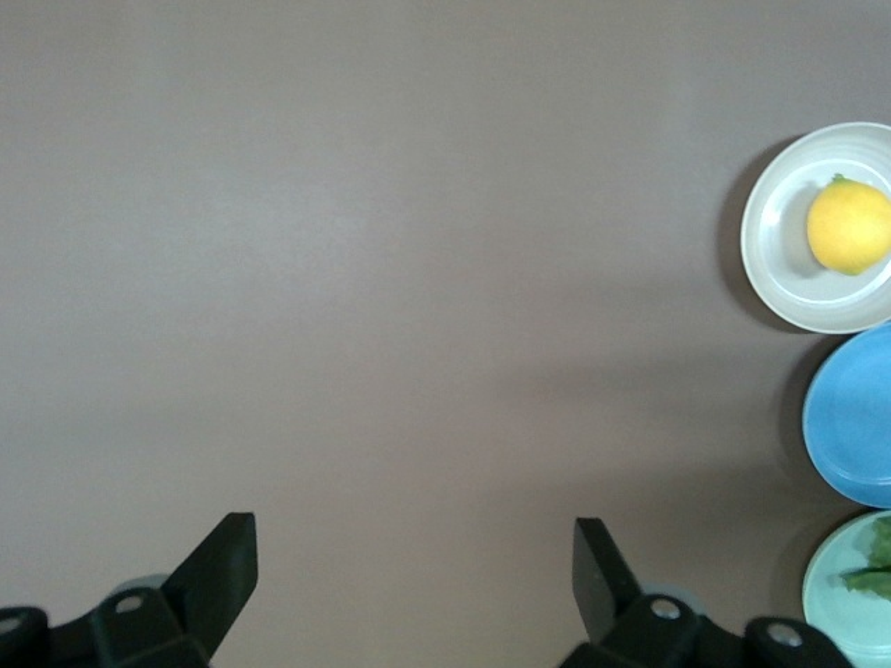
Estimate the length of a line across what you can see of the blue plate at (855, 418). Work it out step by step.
True size ≈ 16.5 cm
Edge pixels: (846, 341), (846, 497)
Size in the image = 497 − 341 = 156 px
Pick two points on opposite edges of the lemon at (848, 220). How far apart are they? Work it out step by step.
True size ≈ 8.6 cm
Edge pixels: (848, 180), (848, 274)
Size in the image = 274 − 180 = 94 px
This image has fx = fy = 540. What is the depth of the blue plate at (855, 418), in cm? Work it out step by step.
Distance = focal length × true size ÷ size in the image = 540 × 16.5 ÷ 156 = 57.1 cm
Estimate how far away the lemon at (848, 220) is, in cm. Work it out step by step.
Distance = focal length × true size ÷ size in the image = 540 × 8.6 ÷ 94 = 49.4 cm
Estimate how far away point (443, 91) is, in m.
0.521
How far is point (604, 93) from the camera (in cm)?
51.8
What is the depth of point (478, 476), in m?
0.579
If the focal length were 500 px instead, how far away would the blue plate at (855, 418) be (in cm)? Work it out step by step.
Distance = focal length × true size ÷ size in the image = 500 × 16.5 ÷ 156 = 52.9 cm
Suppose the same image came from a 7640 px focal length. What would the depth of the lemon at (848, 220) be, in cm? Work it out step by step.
Distance = focal length × true size ÷ size in the image = 7640 × 8.6 ÷ 94 = 699.0 cm
